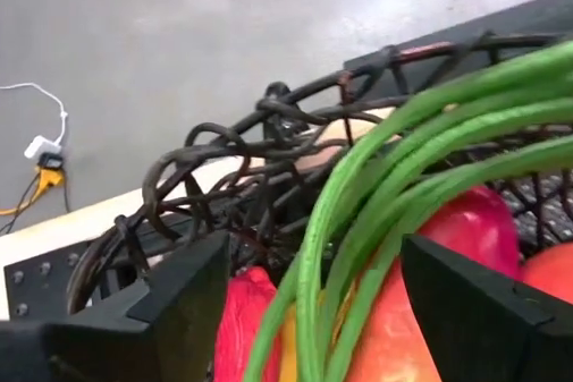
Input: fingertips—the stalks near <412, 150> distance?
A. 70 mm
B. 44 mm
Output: A
